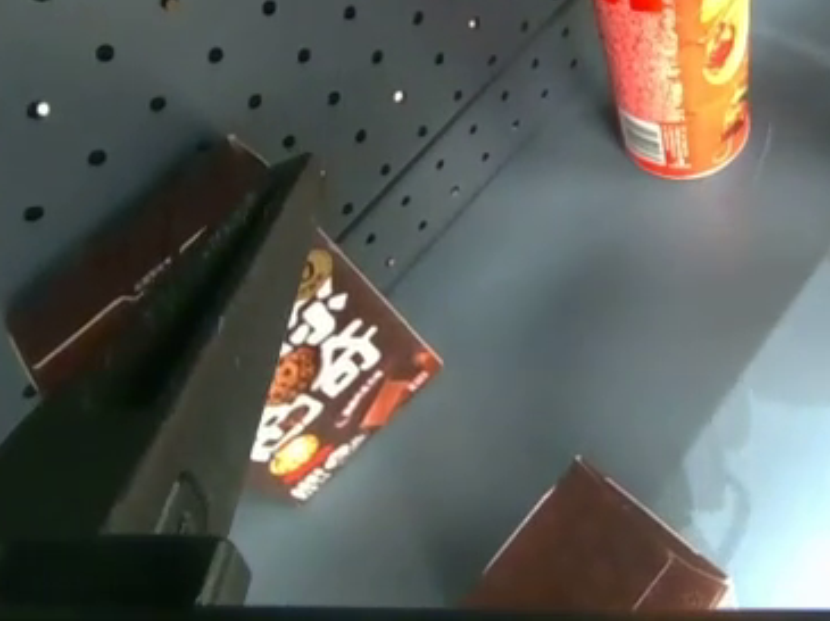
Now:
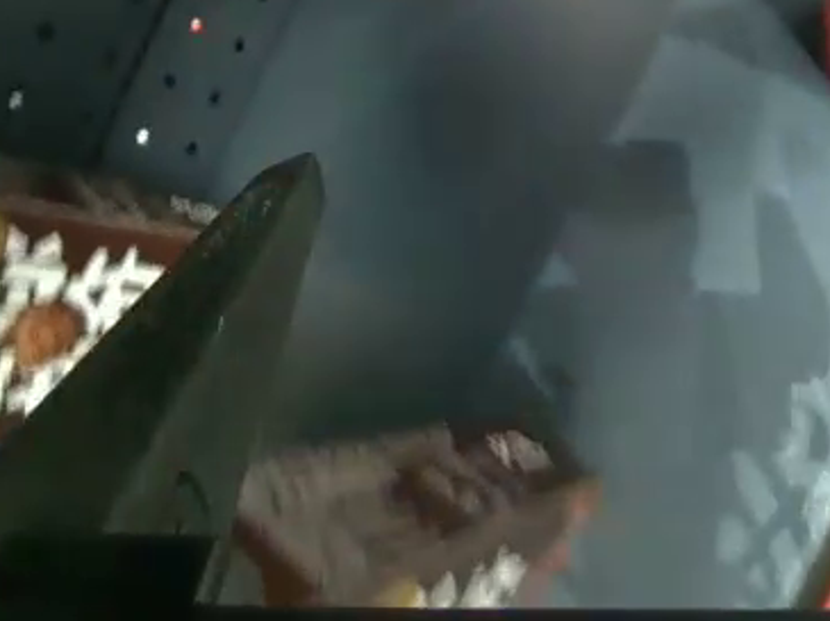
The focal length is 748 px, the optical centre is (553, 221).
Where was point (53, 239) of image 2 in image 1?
[342, 298]
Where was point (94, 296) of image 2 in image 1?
[336, 353]
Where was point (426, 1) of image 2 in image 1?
[621, 194]
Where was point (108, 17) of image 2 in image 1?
[397, 139]
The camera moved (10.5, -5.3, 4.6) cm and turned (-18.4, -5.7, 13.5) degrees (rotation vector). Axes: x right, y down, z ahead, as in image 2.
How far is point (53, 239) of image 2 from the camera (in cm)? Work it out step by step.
Match in image 1: (342, 298)
Lens distortion: small
Without the rotation = (342, 298) rotated by (18.4, 5.7, -13.5) degrees = (414, 96)
Disparity in x = 414 − 53 = 361 px
Pixels from centre = 414 − 553 = -139 px
Depth = (focal length × move right − pixels from centre × move ahead) / disparity = (748 × 10.5 − (-139) × 4.6) / 361 = (7854 − (-639.4)) / 361 = 8493.4 / 361 = 23.5 cm
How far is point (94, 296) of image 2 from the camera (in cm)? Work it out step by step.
Match in image 1: (336, 353)
Lens distortion: small
Without the rotation = (336, 353) rotated by (18.4, 5.7, -13.5) degrees = (424, 149)
Disparity in x = 424 − 94 = 330 px
Pixels from centre = 424 − 553 = -129 px
Depth = (focal length × move right − pixels from centre × move ahead) / disparity = (748 × 10.5 − (-129) × 4.6) / 330 = (7854 − (-593.4)) / 330 = 8447.4 / 330 = 25.6 cm
